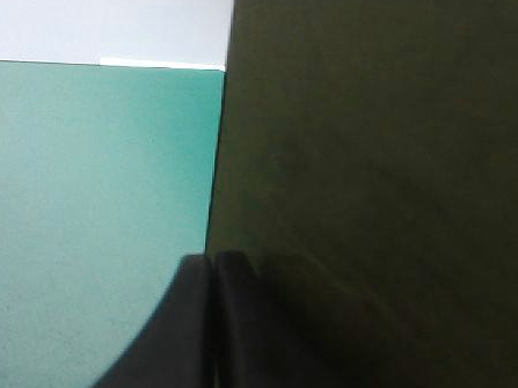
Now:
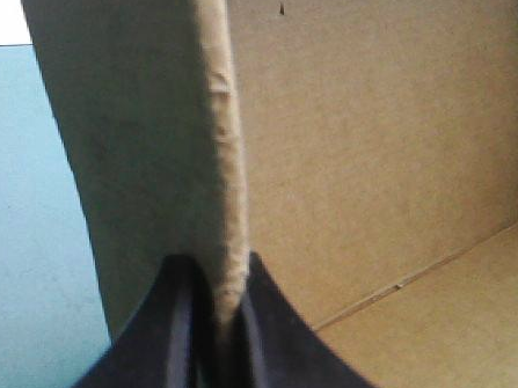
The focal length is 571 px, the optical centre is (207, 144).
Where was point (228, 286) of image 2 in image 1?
moved
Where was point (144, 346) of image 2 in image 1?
on the gripper
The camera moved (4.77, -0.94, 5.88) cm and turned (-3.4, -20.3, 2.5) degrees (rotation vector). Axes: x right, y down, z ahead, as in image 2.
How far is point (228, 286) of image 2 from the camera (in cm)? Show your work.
Match in image 1: it moved, so can't triangulate
Estimated depth ~ 10.1 cm
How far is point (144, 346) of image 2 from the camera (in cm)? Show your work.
Match in image 1: it moves with the camera, so can't triangulate
Estimated depth ~ 8.2 cm
